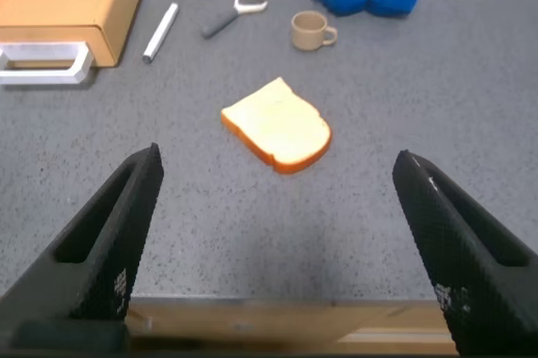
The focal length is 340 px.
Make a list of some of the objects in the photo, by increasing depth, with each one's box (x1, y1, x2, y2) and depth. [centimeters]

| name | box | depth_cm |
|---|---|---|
| bread slice | [221, 78, 331, 174] | 43.7 |
| beige mug | [292, 10, 338, 51] | 54.8 |
| white marker | [143, 3, 179, 63] | 55.6 |

